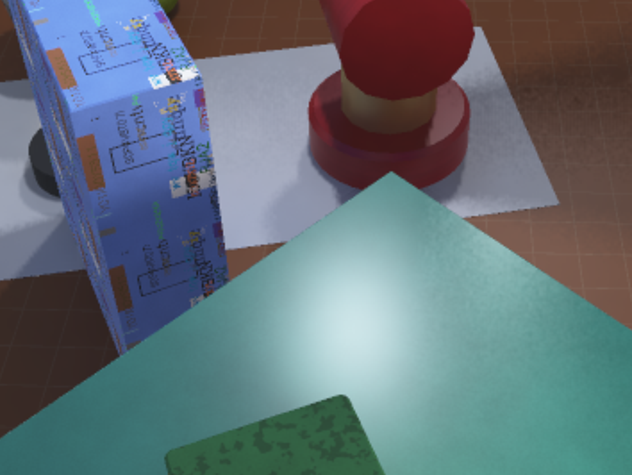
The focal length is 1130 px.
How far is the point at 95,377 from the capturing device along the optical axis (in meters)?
0.410

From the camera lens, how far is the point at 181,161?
0.509 metres

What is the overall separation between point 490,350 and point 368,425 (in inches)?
2.15

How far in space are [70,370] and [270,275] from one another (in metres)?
0.248

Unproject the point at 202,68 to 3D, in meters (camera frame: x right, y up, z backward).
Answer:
(-0.085, 0.126, -0.843)

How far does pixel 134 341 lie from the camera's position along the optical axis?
0.577 m

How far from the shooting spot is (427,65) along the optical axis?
676mm

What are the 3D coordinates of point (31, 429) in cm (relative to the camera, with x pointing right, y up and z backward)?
(-9.8, -6.6, -39.5)

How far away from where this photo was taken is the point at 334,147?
726mm

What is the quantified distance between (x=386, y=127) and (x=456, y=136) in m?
0.046

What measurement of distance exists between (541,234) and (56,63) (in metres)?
0.343

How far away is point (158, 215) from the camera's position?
0.525m

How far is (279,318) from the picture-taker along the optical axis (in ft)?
1.396

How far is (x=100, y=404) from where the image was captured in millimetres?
401

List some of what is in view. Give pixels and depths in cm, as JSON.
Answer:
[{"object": "box", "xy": [115, 115], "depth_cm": 47.8}]
